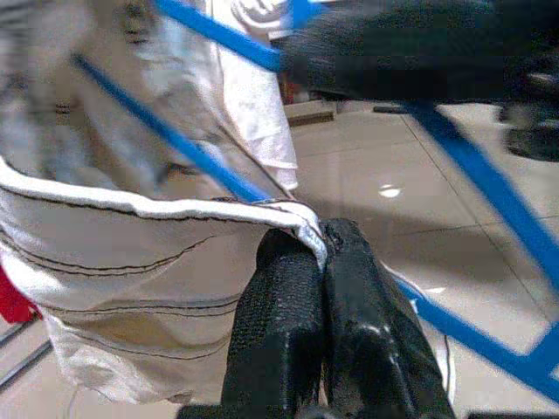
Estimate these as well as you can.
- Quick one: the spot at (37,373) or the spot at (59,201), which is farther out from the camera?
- The spot at (37,373)
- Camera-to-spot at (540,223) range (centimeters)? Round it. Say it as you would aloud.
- Nine centimetres
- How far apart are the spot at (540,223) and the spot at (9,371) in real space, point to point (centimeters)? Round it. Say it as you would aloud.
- One hundred sixteen centimetres
